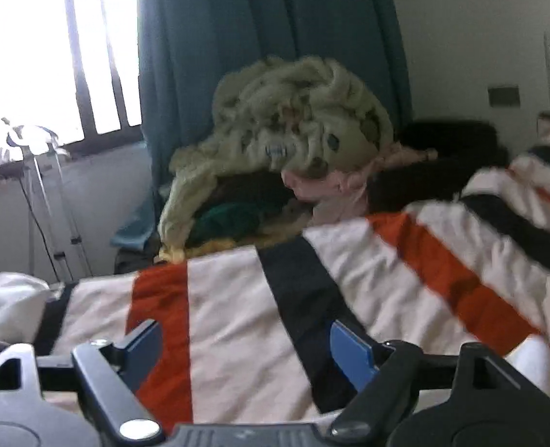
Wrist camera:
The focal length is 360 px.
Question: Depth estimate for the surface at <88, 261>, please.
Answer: The camera is 150.1 centimeters from the surface at <88, 261>.

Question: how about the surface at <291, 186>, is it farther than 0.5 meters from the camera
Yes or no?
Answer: yes

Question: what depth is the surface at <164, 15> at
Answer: It's about 139.1 centimeters away.

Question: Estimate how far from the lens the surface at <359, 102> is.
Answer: Around 127.7 centimeters.

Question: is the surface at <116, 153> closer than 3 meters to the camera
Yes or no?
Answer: yes

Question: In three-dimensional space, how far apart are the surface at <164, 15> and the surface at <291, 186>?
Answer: Just about 99.2 centimeters.

